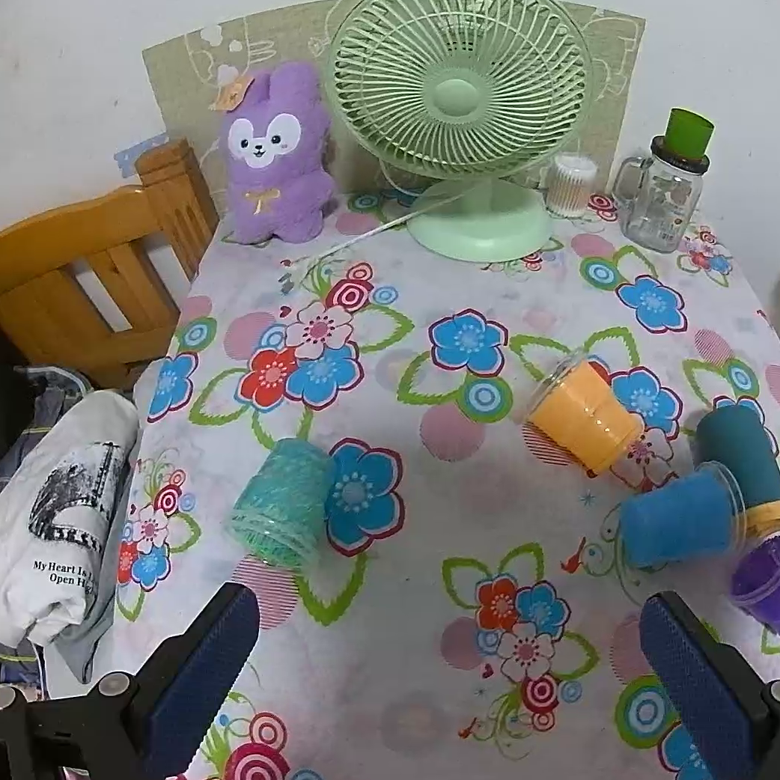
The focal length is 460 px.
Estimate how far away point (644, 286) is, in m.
0.469
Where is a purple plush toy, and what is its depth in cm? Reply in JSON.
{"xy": [273, 134], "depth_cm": 39.0}
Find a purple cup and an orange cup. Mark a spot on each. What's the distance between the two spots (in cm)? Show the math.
Purple cup: at (772, 549), depth ≈ 30.4 cm
Orange cup: at (576, 408), depth ≈ 32.4 cm
Difference across the image ≈ 20.7 cm
Depth difference = 32.4 - 30.4 = 2.0 cm
Straight-line distance = √(difference across the image² + depth difference²) = √(20.7² + 2.0²) = 20.8 cm
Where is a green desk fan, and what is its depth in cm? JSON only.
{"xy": [456, 73], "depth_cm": 25.4}
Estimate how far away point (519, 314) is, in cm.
44.3
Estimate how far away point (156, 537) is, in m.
0.337
